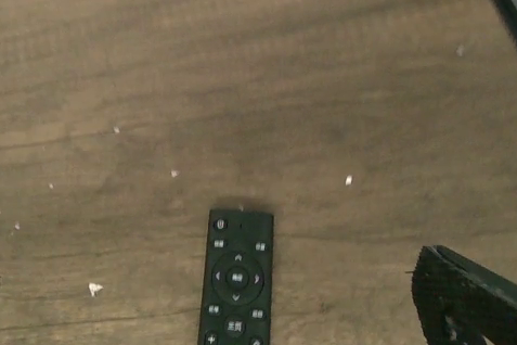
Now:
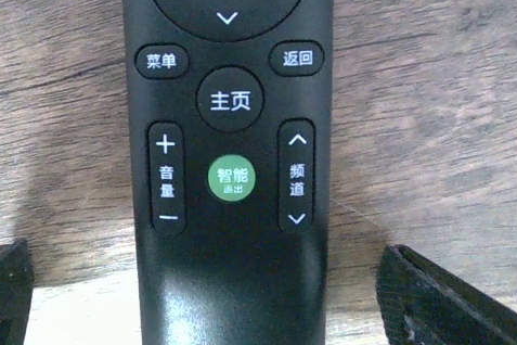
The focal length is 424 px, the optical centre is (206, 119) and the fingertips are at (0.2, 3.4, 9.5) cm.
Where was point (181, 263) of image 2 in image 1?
out of view
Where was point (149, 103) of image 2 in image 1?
[207, 324]
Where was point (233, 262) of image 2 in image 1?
out of view
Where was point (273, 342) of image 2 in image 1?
out of view
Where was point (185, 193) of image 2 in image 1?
out of view
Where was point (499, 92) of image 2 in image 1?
[336, 339]
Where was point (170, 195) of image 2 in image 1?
out of view
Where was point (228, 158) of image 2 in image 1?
out of view
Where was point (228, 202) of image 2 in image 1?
out of view
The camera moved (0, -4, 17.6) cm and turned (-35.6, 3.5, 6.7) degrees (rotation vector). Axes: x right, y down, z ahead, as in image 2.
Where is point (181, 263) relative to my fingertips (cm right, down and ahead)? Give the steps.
In image 1: out of view, so can't triangulate
Depth by eye ≈ 8.1 cm
Right of the camera = (x - centre x) × depth / focal length = (181 - 206) × 8.1 / 424 = -0.5 cm
Down from the camera = (y - centre y) × depth / focal length = (263 - 119) × 8.1 / 424 = 2.8 cm
Offset = (right, down, depth) - fingertips = (-0.5, 2.8, 8.1) - (0.2, 3.4, 9.5) = (-0.7, -0.6, -1.4) cm
Would closing now pinch that exact spot? maybe
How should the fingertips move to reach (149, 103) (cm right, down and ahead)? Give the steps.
In image 1: (207, 324)
Lens distortion: small
With the camera's turn undone = (207, 324) rotated by (35.6, -3.5, -6.7) degrees = (188, 46)
Disparity in y = 46 - 103 = -57 px
Pixels from centre = 46 - 119 = -73 px
Depth = (focal length × move down - pixels from centre × move ahead) / disparity = (424 × (-4) - (-73) × 17.6) / (-57) = (-1696 - (-1284.8)) / (-57) = -411.2 / (-57) = 7.2 cm
Right of the camera = (x - centre x) × depth / focal length = (149 - 206) × 7.2 / 424 = -1.0 cm
Down from the camera = (y - centre y) × depth / focal length = (103 - 119) × 7.2 / 424 = -0.3 cm
Offset = (right, down, depth) - fingertips = (-1.0, -0.3, 7.2) - (0.2, 3.4, 9.5) = (-1.2, -3.7, -2.3) cm
Would closing now pinch that exact spot? no
